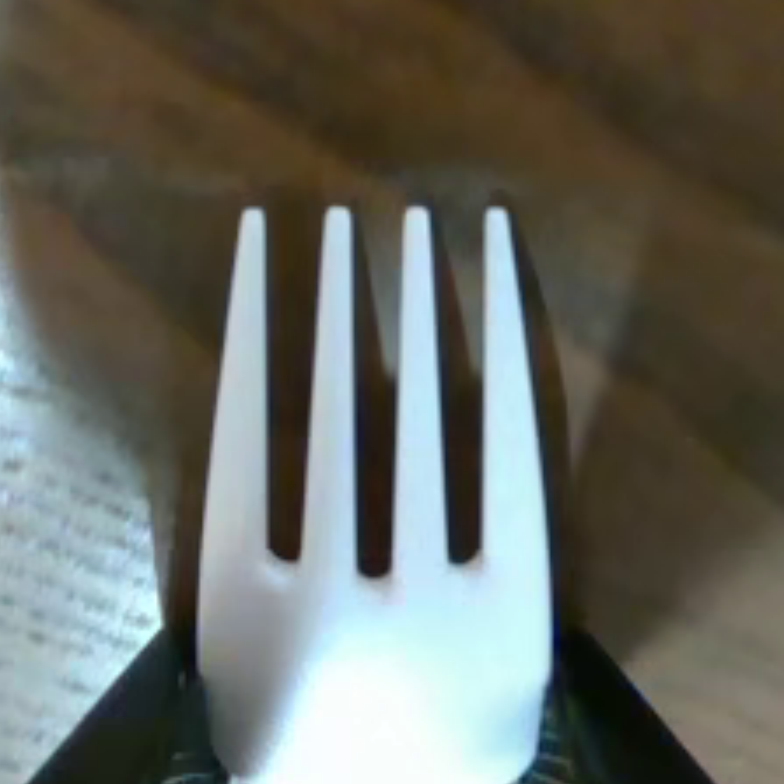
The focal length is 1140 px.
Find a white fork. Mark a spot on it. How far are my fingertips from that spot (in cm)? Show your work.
Where the fingertips would meet: pixel (348, 687), depth ≈ 9.5 cm
White fork: pixel (376, 673), depth ≈ 8.7 cm
Forward = object depth - fingertip depth = 8.7 - 9.5 = -0.8 cm
Right of the fingertips ≈ 0.2 cm
Down from the fingertips ≈ -0.4 cm
Distance = √(forward² + right² + down²) = √((-0.8)² + 0.2² + (-0.4)²) = 0.9 cm
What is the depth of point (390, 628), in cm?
8.5
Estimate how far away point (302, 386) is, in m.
0.079
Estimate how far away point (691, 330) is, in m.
0.078
